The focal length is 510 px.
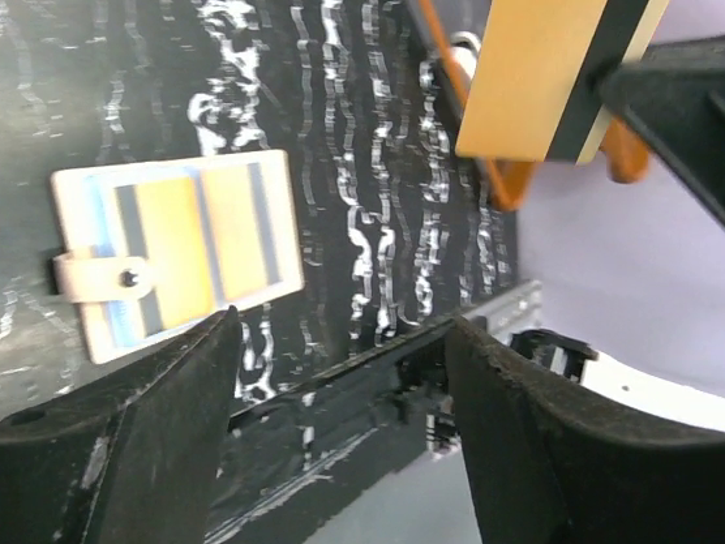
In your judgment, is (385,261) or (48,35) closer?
(48,35)

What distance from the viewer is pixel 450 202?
0.583 metres

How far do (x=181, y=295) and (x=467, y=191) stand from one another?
405 mm

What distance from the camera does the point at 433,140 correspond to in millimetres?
546

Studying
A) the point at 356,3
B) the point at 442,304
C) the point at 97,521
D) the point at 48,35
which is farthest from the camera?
the point at 442,304

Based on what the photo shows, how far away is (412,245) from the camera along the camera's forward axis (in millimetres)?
523

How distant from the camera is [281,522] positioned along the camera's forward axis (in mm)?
392

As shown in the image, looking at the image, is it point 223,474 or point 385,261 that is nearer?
point 223,474

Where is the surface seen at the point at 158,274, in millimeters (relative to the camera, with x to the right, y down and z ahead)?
(-118, 1, 291)

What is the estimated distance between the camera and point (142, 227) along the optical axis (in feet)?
0.929

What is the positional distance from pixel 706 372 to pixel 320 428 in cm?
56.5

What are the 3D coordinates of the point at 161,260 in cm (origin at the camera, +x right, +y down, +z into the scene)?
(-11.7, -0.7, 29.2)

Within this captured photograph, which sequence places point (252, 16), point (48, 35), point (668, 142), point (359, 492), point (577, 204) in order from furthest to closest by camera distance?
point (577, 204) > point (359, 492) > point (252, 16) > point (48, 35) > point (668, 142)

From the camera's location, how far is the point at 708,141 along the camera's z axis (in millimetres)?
177

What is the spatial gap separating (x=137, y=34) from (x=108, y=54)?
2.3 cm

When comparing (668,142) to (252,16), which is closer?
(668,142)

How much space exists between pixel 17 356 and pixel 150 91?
15.9 centimetres

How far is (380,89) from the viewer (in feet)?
1.523

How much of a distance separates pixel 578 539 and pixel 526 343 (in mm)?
467

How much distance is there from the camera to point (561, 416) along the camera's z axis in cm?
7.6

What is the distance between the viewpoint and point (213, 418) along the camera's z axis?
0.402 feet

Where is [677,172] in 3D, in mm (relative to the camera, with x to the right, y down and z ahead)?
(112, -35, 184)
